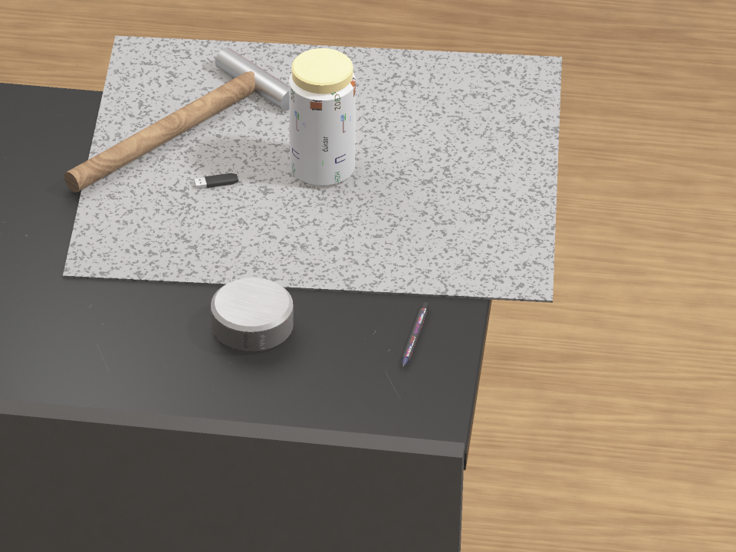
Operator: Is the separation between the USB stick at <216, 180> and the camera under 5 feet?
Robot: No.
Operator: Compute the depth of the pen at <415, 333> in camera coordinates. Reply in plain English.
Robot: In camera coordinates, the pen at <415, 333> has a depth of 10.8 feet.
Operator: Need the closer of the spot at <635, 93> and the spot at <274, 342> to the camera. Reply in plain English.
Robot: Comparing how far the spot at <635, 93> and the spot at <274, 342> are from the camera, the nearer is the spot at <274, 342>.
Operator: Figure out whether the spot at <724, 346> or the can at <251, 314> is nearer the camera. Reply in plain English.
Robot: Of the spot at <724, 346> and the can at <251, 314>, the one nearer the lens is the can at <251, 314>.
Operator: which is nearer, the spot at <449, 257> or the spot at <269, 23>
Reply in plain English.
Robot: Between the spot at <449, 257> and the spot at <269, 23>, the one that comes first in depth is the spot at <449, 257>.
Operator: In terms of distance to the camera, which is greater: the spot at <78, 85> or the jar at <322, 117>? Reply in plain English.
Robot: Out of the spot at <78, 85> and the jar at <322, 117>, the one further from the camera is the spot at <78, 85>.
